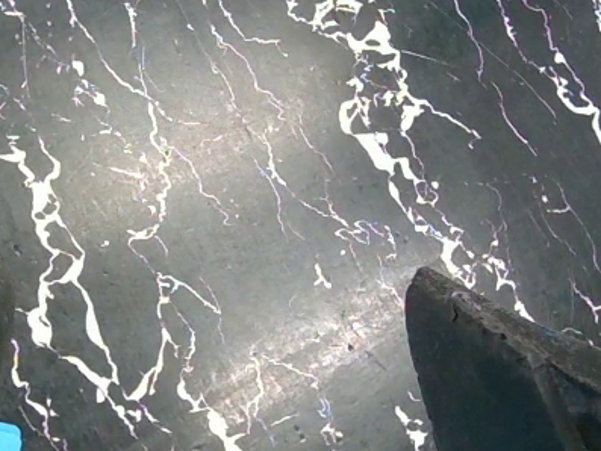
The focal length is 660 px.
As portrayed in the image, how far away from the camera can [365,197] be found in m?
0.399

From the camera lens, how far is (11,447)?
1.088 ft

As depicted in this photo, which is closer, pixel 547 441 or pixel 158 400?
pixel 547 441

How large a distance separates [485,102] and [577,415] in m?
0.365

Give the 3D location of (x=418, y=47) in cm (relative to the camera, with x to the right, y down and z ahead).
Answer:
(7.2, -11.1, 41.6)

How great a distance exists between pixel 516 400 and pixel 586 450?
1.7 centimetres

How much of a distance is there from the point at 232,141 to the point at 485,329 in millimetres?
286

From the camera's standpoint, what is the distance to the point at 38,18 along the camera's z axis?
0.355m

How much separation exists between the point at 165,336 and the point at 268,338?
0.192 ft

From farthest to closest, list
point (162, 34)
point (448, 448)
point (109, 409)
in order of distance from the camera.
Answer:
point (162, 34) → point (109, 409) → point (448, 448)

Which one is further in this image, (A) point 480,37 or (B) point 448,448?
(A) point 480,37

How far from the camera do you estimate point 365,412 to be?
38.9cm

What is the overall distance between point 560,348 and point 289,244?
11.32 inches

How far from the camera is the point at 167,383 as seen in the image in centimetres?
36.0

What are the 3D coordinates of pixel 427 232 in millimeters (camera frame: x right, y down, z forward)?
(75, 4, 408)

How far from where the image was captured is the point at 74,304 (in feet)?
1.146

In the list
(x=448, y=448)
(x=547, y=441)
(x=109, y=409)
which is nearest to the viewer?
(x=547, y=441)

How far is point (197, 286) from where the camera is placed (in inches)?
14.49

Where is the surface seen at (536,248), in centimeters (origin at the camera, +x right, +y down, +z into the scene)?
(14.4, 1.4, 42.6)

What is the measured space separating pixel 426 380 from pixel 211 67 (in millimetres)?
282

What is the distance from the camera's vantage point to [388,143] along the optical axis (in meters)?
0.406

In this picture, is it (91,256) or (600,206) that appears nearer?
(91,256)

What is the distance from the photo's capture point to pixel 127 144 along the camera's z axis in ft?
1.192
